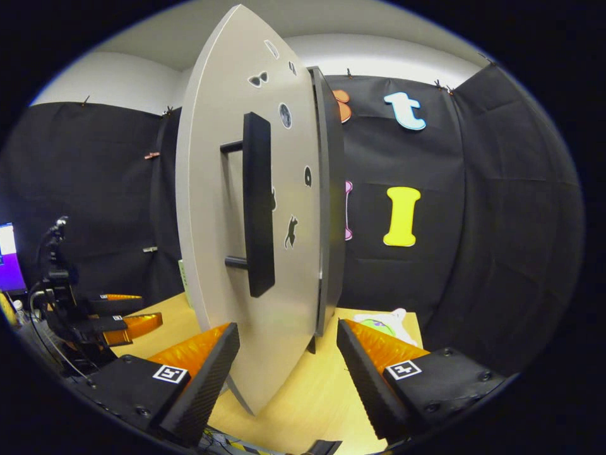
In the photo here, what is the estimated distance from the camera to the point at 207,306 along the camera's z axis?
121 mm

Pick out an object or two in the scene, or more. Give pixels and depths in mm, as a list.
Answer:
- door [252, 253]: 132 mm

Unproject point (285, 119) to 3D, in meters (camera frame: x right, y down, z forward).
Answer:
(-0.020, -0.165, 0.235)

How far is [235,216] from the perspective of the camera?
15.4 cm

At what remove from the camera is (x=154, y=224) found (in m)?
0.97

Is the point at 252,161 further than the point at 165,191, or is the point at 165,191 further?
the point at 165,191

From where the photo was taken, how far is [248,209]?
128mm

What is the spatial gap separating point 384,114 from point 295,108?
734mm

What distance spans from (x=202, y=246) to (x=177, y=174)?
0.188ft

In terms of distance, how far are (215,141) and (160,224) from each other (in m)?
1.15

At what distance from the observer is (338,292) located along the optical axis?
24.15 inches

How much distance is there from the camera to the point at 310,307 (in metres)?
0.40

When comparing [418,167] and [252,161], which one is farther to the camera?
[418,167]

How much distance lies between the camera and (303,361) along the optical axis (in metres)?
0.48

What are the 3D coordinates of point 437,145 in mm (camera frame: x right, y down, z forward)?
(632, -426, 712)

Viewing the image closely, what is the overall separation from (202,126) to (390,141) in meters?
0.88

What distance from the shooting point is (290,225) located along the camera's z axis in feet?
0.88

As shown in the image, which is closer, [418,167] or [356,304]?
[418,167]
